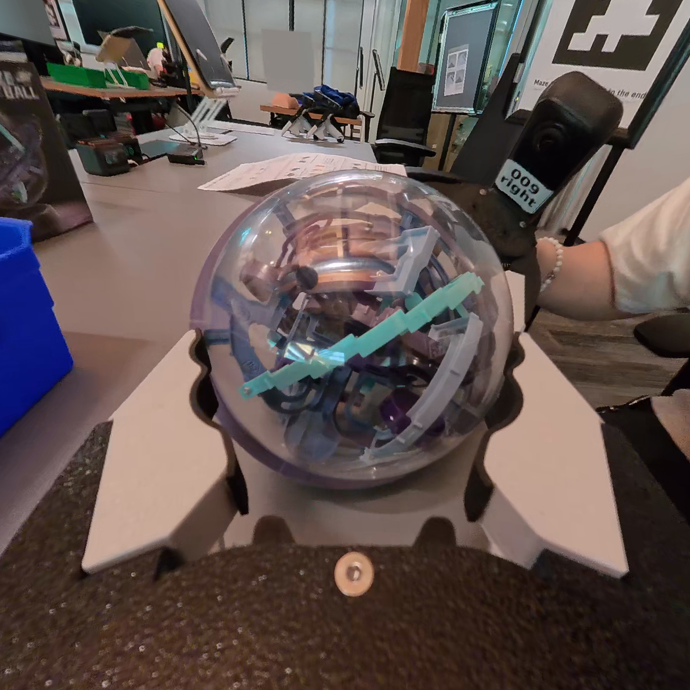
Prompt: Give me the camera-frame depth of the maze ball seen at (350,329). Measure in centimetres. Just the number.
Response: 12.2

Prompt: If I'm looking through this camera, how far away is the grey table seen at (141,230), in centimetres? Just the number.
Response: 45.8

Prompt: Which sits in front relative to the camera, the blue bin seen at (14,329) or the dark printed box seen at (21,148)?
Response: blue bin

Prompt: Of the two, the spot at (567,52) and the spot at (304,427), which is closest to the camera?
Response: spot at (304,427)

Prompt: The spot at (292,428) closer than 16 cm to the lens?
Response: yes

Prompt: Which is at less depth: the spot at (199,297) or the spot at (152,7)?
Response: spot at (199,297)

